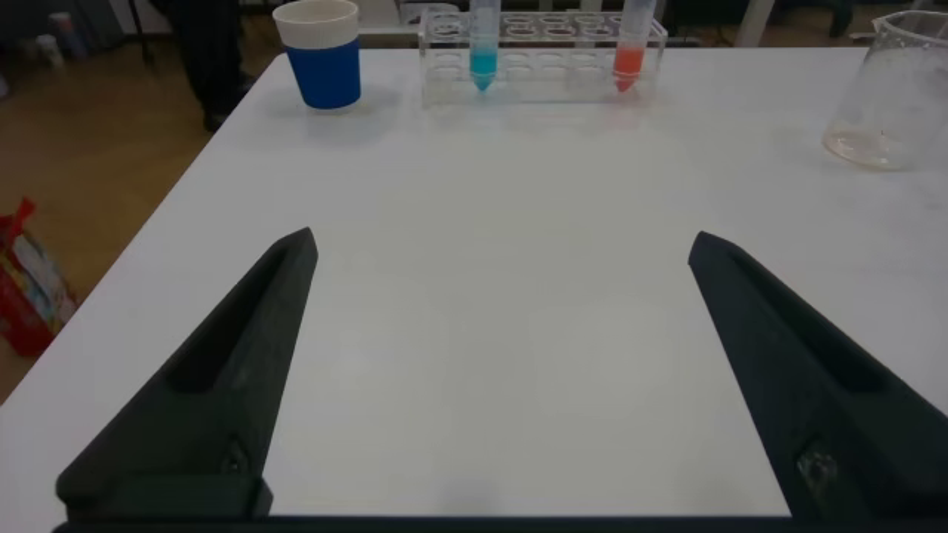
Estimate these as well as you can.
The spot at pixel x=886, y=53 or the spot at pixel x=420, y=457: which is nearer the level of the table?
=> The spot at pixel x=420, y=457.
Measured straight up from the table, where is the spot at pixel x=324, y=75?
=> Around 4.1 cm.
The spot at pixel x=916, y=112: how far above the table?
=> Around 5.6 cm.
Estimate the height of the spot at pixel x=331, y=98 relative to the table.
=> Around 1.7 cm.
